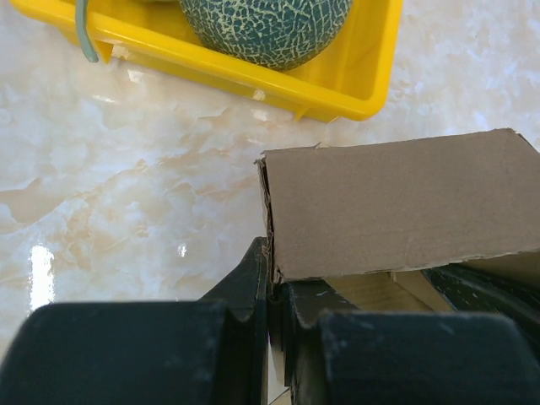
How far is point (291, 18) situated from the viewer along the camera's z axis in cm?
18.3

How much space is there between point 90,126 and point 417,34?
305 millimetres

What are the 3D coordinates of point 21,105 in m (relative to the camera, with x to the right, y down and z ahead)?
(-0.182, -0.071, 0.235)

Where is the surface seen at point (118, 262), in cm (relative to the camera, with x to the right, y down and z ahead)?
(-11.3, 4.3, 23.8)

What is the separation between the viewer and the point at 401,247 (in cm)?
9.9

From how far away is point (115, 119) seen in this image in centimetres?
24.8

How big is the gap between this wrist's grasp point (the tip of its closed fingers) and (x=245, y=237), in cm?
11.4

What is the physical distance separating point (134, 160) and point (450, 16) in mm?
333

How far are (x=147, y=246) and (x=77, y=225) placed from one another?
5.1cm

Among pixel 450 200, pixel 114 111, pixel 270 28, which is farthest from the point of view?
pixel 114 111

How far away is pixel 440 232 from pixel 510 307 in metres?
0.053

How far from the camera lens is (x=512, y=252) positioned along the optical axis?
3.82 inches

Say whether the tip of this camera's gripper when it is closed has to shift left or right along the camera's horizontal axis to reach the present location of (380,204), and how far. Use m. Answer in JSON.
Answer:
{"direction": "right", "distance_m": 0.035}

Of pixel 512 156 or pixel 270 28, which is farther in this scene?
pixel 270 28

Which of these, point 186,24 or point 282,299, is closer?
point 282,299

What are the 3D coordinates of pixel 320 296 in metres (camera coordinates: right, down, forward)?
(0.011, 0.023, 0.082)

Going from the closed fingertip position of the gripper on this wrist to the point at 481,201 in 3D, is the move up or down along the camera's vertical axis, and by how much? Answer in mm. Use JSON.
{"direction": "up", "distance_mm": 20}

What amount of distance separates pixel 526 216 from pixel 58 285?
0.269m

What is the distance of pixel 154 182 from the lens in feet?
0.819

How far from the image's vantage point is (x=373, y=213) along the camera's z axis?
0.108 metres

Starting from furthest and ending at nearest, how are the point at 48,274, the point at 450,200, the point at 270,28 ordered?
the point at 48,274
the point at 270,28
the point at 450,200

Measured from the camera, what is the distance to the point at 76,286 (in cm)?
23.1

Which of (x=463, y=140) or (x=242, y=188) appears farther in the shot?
(x=242, y=188)

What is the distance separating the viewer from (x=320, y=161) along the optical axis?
12.6cm

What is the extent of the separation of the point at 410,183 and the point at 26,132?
0.258m

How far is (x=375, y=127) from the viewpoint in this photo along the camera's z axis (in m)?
0.296

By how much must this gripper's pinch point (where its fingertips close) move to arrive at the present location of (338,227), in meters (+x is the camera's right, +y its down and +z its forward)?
(0.019, -0.011, -0.045)
